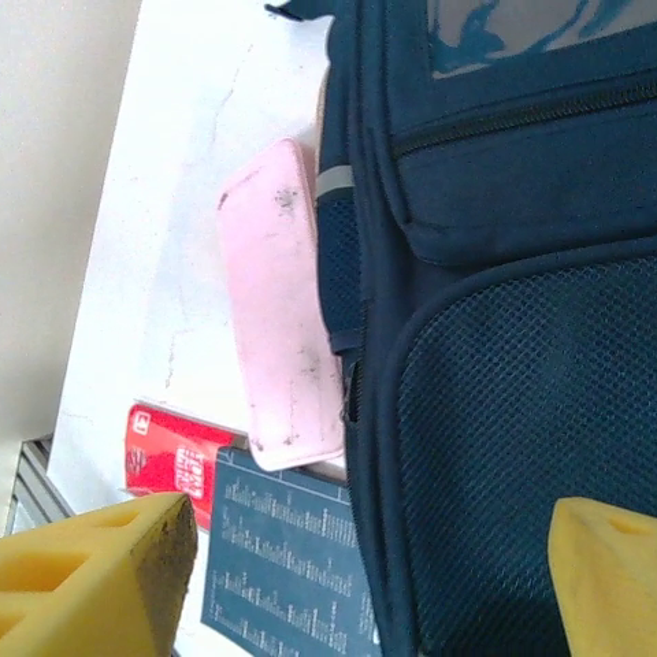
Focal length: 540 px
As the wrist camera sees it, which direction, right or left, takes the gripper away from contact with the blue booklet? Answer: right
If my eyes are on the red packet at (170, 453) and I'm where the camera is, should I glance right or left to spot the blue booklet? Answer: right
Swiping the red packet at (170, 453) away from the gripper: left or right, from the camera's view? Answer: left
